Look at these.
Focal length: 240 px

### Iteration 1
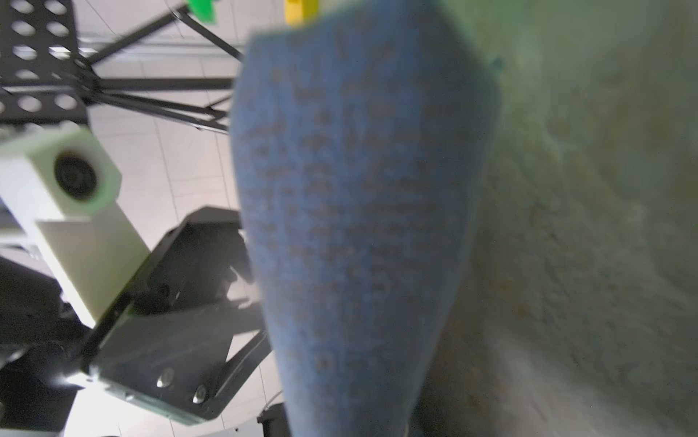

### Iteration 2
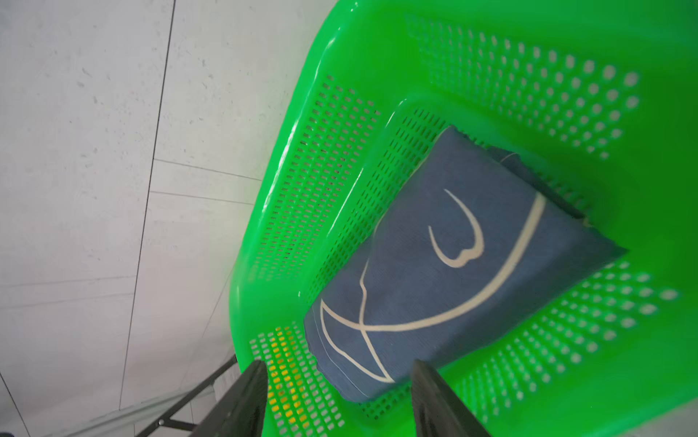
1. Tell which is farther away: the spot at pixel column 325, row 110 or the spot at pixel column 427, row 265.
the spot at pixel column 325, row 110
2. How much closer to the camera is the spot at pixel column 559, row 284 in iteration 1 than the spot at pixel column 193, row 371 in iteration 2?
56.1 centimetres
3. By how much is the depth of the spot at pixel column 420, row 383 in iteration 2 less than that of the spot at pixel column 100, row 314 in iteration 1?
4.8 centimetres
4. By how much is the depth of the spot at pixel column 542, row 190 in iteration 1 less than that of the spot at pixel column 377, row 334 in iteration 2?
13.6 centimetres
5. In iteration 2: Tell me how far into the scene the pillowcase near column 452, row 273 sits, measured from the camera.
about 16.6 centimetres
